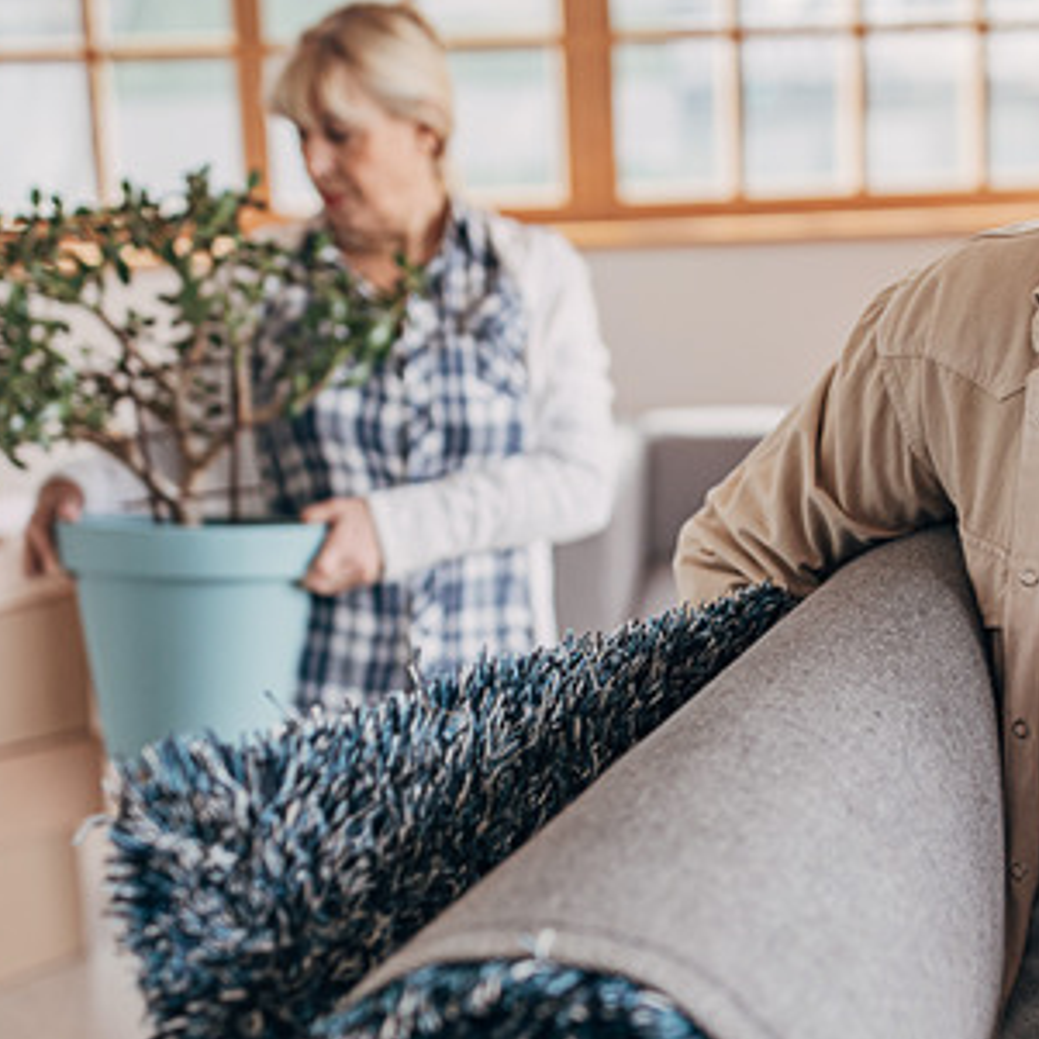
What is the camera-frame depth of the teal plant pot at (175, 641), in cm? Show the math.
Edges: (58, 538), (324, 538)
True span across the view ≈ 28.0 cm
Span in pixels = 324 - 58 = 266 px
Focal length ≈ 2280 px
Depth = focal length * true span / span in pixels = 2280 * 28.0 / 266 = 240.0 cm
